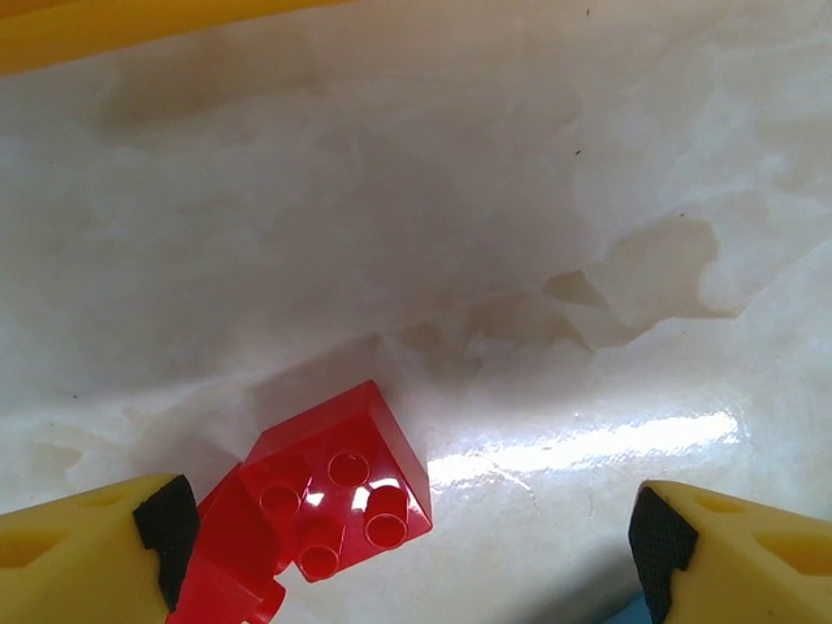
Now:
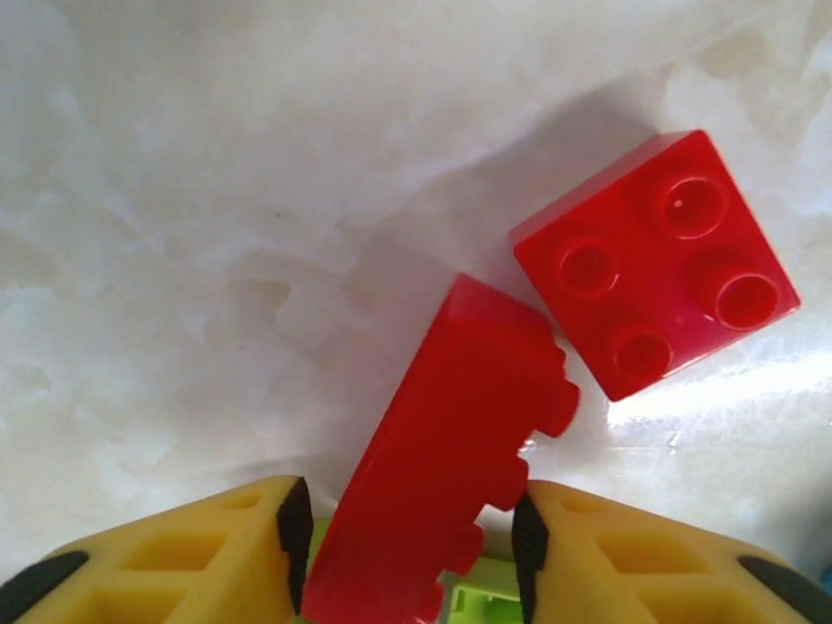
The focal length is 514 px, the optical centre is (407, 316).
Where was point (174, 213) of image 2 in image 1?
out of view
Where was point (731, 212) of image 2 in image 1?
[382, 468]
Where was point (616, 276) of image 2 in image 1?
[297, 508]
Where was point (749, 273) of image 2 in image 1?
[386, 513]
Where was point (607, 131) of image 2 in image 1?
[335, 373]
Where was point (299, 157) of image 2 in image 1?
[96, 356]
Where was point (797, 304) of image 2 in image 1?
[428, 530]
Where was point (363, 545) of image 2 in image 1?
out of view
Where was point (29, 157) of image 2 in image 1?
out of view
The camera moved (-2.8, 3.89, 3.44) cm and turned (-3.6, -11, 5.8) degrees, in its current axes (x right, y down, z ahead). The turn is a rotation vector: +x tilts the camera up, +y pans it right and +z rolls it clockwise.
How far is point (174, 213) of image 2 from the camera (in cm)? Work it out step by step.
Same point in image 1: out of view, so can't triangulate
Estimated depth ≈ 10.7 cm
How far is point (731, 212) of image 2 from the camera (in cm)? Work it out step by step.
Same point in image 1: (382, 468)
Lens distortion: small
With the camera's turn undone = (382, 468) rotated by (3.6, 11, -5.8) degrees = (495, 432)
Disparity in x = 495 − 731 = -236 px
Pixels from centre = 495 − 407 = 88 px
Depth = (focal length × move right − pixels from centre × move ahead) / disparity = (514 × (-2.8) − 88 × 3.44) / (-236) = (-1439.2 − 302.72) / (-236) = -1741.92 / (-236) = 7.4 cm
